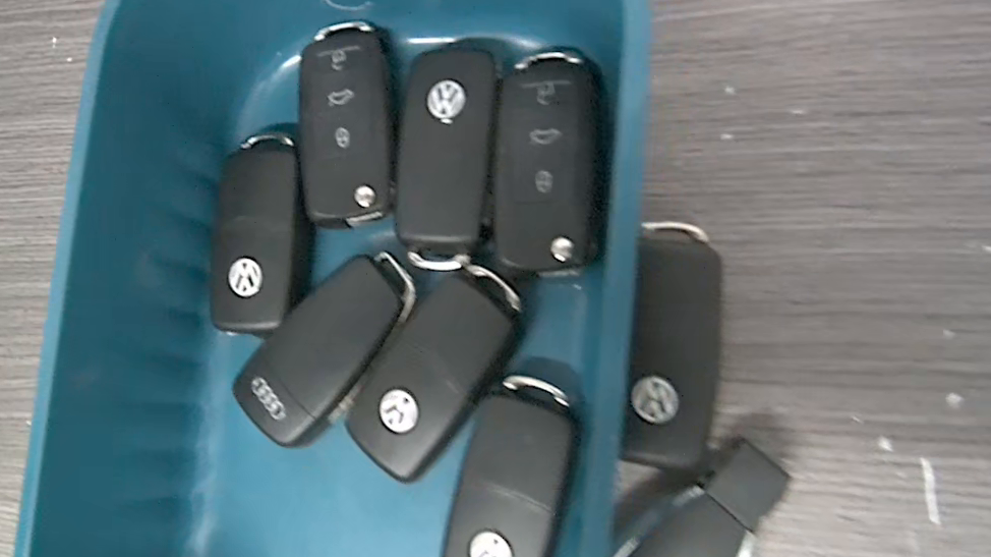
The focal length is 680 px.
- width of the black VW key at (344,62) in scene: 3cm
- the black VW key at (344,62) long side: 7cm
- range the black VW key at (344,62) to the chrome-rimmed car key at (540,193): 8cm
